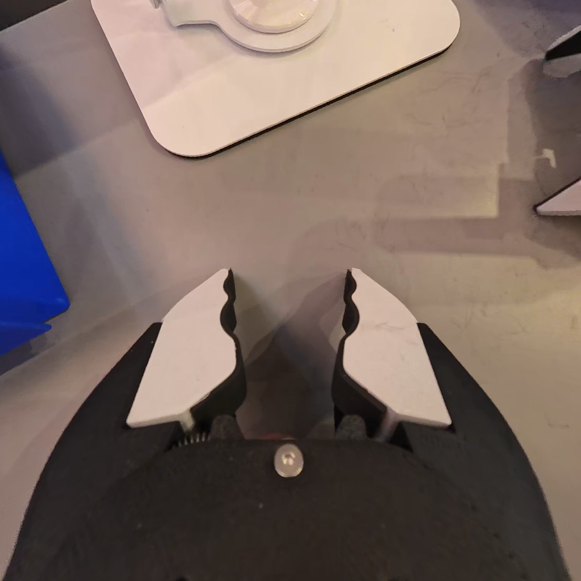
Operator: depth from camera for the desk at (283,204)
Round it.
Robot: 15 cm, roughly.
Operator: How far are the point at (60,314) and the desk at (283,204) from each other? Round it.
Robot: Around 15 cm, point to point.
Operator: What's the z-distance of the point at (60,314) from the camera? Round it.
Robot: Depth: 14 cm.
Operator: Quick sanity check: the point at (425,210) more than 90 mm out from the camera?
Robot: yes
